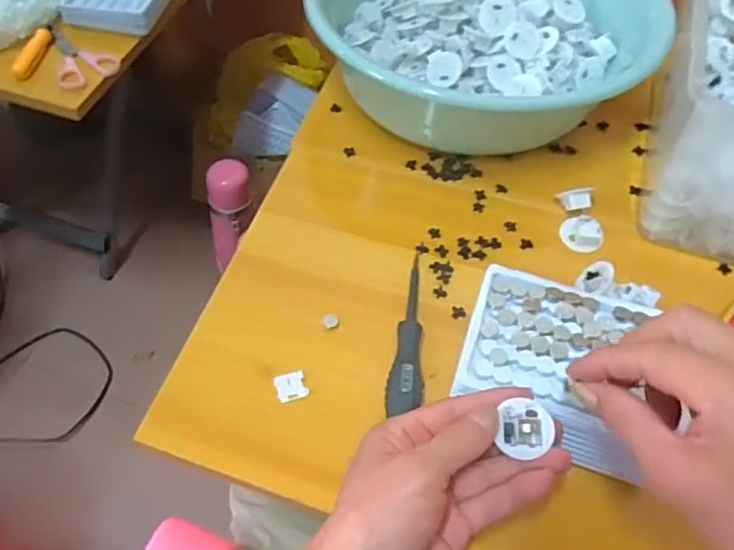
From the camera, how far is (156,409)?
396 mm

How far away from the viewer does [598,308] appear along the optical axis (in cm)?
42.1

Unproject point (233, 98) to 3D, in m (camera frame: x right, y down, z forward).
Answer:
(-0.235, -0.307, 1.078)

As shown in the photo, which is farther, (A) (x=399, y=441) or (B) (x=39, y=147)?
(B) (x=39, y=147)

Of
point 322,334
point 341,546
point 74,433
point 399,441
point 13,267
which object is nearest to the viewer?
point 341,546

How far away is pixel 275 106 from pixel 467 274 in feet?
2.187

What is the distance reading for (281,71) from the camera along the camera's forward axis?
1070 mm

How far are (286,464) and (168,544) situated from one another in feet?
0.290

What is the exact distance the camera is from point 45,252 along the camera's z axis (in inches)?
40.85

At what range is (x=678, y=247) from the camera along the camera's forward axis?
51.6 cm

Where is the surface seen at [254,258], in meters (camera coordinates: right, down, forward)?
(-0.087, -0.013, 0.475)

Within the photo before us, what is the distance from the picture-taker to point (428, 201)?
1.756 ft

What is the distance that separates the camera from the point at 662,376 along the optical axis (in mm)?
295

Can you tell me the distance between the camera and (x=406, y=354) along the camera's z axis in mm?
432

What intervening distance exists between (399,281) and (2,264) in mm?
841

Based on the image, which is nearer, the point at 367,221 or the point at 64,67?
the point at 367,221

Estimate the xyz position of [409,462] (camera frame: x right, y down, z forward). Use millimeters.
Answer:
(20, 93, 311)

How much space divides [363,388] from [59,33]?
51.3cm

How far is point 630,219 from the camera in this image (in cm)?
54.2

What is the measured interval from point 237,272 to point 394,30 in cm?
29.3

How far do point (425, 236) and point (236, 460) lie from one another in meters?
0.232

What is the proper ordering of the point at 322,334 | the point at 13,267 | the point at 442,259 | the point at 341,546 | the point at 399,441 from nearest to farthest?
1. the point at 341,546
2. the point at 399,441
3. the point at 322,334
4. the point at 442,259
5. the point at 13,267

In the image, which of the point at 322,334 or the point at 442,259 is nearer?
the point at 322,334
